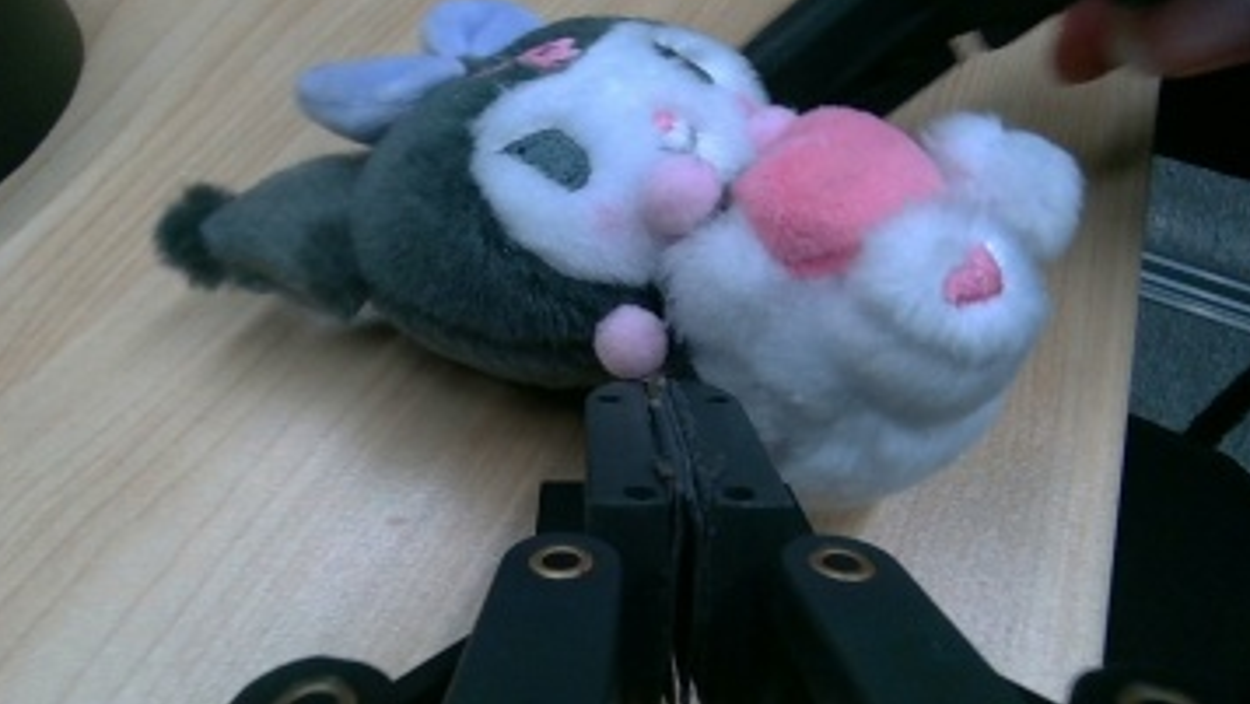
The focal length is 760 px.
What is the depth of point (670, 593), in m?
0.075
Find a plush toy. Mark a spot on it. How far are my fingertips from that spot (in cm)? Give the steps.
Where the fingertips would meet: pixel (646, 450), depth ≈ 11.4 cm
Plush toy: pixel (593, 218), depth ≈ 10.2 cm
Ahead = object depth − fingertip depth = 10.2 − 11.4 = -1.2 cm
Right of the fingertips ≈ -0.8 cm
Down from the fingertips ≈ -3.2 cm
Total distance = √(ahead² + right² + down²) = √((-1.2)² + (-0.8)² + (-3.2)²) = 3.5 cm
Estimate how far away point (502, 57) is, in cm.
11.6
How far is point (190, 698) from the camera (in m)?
0.108
